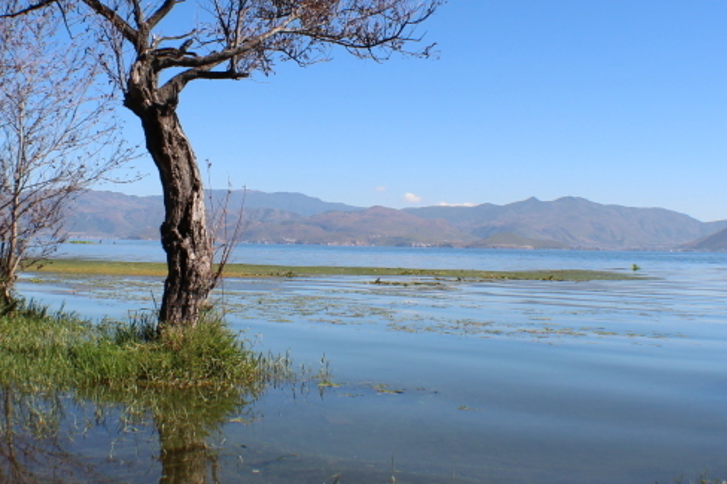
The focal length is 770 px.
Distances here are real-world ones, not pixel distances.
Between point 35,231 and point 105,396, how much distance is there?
5373 mm

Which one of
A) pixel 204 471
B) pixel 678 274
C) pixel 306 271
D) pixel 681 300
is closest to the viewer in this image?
pixel 204 471

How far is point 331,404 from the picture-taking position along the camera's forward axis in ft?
36.0

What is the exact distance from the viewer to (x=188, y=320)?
12136 mm

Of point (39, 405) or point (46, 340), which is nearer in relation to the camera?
point (39, 405)

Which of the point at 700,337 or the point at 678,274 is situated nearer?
the point at 700,337

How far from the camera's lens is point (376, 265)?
238 feet

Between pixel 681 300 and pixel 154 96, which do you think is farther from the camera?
pixel 681 300

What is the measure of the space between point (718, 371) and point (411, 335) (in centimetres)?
661

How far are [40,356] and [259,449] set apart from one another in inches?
197

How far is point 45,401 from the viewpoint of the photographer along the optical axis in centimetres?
972

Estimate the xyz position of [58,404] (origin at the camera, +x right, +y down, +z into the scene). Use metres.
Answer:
(-3.89, 2.05, 9.59)

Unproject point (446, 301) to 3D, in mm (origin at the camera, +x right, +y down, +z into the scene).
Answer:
(3059, 2222, 30874)

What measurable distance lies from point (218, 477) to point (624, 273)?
60944 mm

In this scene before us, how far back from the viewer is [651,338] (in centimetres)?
2094

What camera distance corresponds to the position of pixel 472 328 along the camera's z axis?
21.6m

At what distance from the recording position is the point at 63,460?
7.35 meters

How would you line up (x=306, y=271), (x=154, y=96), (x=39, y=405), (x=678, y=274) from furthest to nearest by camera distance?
(x=678, y=274) > (x=306, y=271) > (x=154, y=96) > (x=39, y=405)

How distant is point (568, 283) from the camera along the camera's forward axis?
4817 centimetres

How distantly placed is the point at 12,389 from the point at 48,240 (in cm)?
497

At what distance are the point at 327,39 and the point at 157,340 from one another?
5542 millimetres

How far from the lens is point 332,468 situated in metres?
7.94

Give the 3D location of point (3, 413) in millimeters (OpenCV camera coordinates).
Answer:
(-4326, 2045, 8967)
